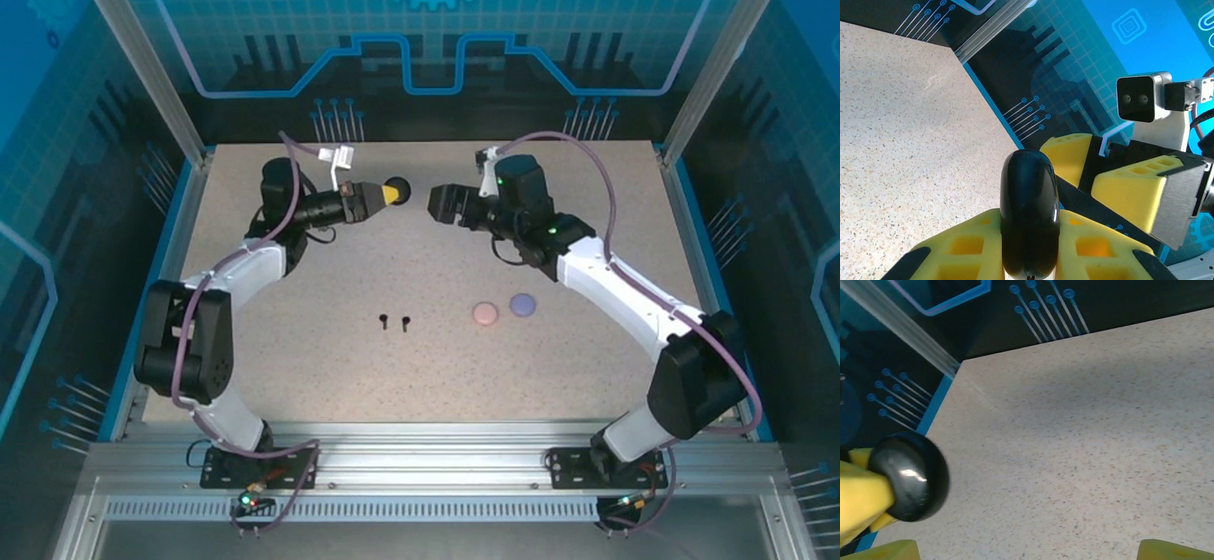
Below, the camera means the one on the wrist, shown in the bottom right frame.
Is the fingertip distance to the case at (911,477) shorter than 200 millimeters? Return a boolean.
True
